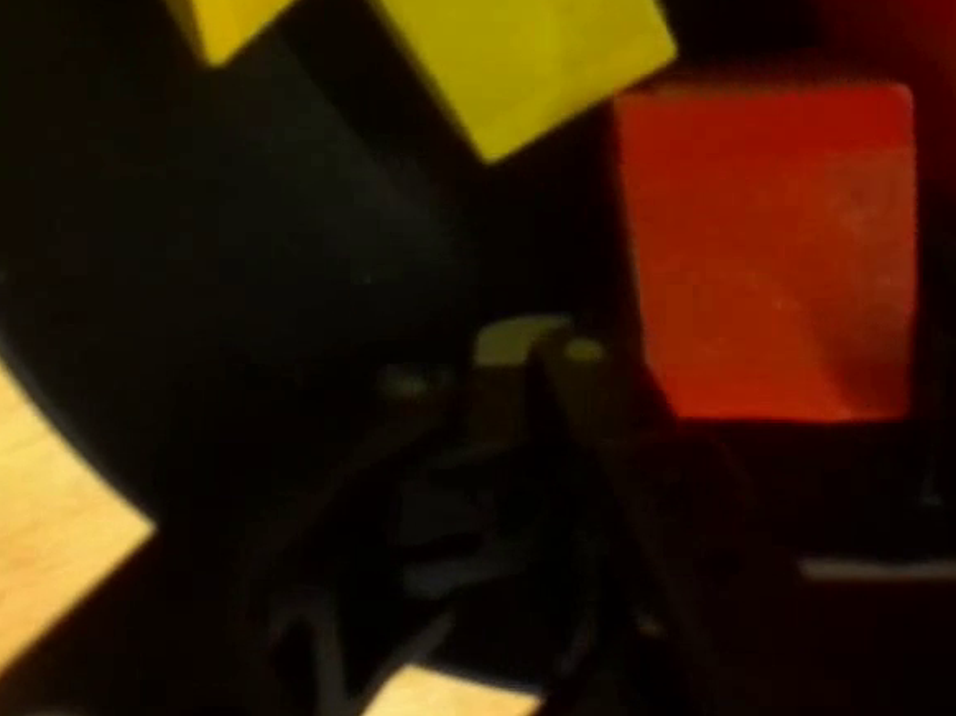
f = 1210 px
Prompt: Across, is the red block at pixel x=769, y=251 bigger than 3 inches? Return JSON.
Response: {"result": false}

